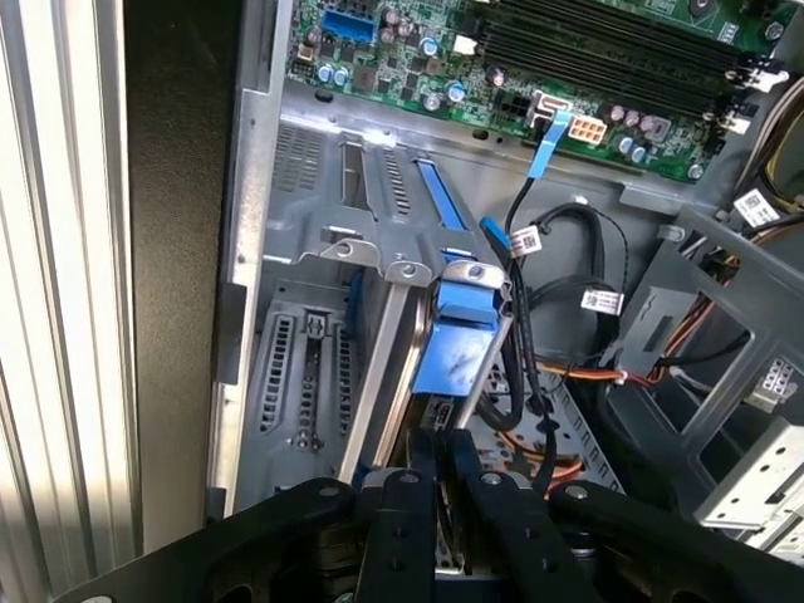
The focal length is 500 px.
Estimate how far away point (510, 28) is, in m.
0.227
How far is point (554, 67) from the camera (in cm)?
23.8
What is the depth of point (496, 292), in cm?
14.3
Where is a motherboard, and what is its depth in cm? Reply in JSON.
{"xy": [657, 78], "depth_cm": 24.6}
